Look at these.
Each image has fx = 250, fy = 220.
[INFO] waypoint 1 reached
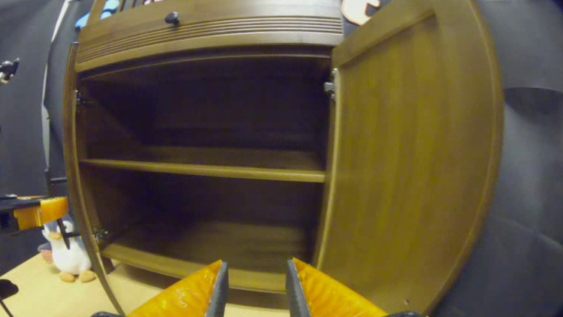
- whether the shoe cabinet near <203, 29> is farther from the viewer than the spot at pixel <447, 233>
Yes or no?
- Yes
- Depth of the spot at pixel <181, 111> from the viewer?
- Approximately 28.5 inches
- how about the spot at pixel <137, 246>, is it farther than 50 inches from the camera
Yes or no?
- No
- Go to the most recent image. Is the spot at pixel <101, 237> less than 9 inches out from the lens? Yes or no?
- No
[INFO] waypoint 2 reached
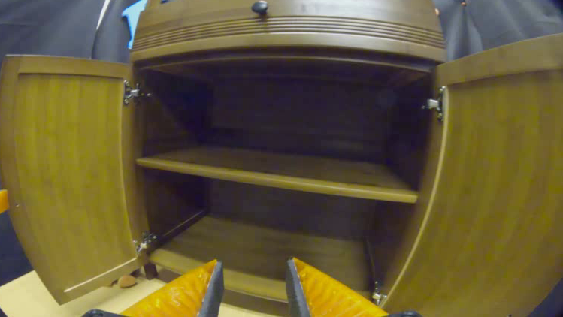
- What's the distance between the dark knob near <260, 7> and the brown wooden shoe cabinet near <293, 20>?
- Approximately 2.2 inches
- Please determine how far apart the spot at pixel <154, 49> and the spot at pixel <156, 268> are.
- Approximately 25.4 inches
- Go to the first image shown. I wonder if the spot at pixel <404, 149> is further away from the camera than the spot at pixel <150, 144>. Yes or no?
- No
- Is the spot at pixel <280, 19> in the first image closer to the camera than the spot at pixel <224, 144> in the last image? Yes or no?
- Yes
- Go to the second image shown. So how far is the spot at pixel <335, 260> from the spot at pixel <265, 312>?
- Approximately 9.2 inches
